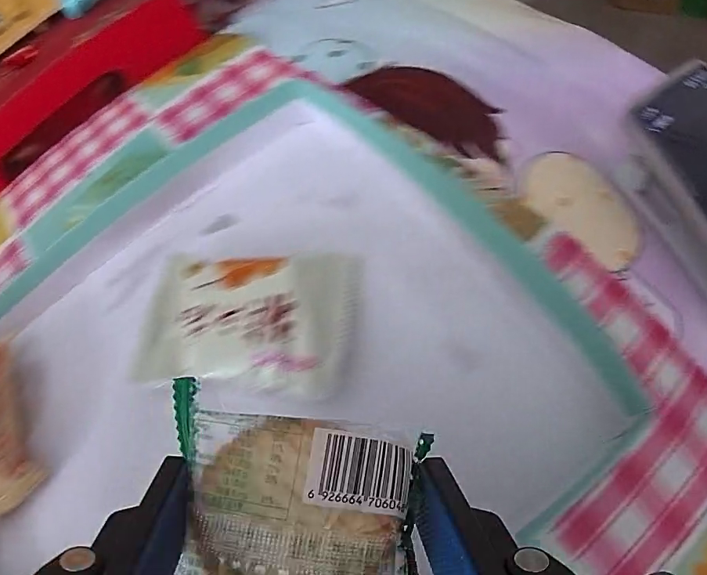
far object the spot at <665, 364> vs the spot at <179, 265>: spot at <179, 265>
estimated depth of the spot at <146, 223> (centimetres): 25.1
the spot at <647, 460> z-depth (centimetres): 14.6
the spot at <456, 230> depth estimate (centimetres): 20.1
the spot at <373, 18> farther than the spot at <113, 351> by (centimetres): 10.2
